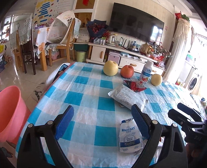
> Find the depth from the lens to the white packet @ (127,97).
Approximately 10.1 inches.
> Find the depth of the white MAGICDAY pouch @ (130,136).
Approximately 5.9 inches.
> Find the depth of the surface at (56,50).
Approximately 56.4 inches.
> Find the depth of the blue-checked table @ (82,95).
Approximately 10.7 inches.
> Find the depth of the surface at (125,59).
Approximately 55.1 inches.
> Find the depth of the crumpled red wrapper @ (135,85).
Approximately 13.4 inches.
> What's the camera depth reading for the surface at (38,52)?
Approximately 34.6 inches.
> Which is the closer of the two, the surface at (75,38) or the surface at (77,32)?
The surface at (77,32).
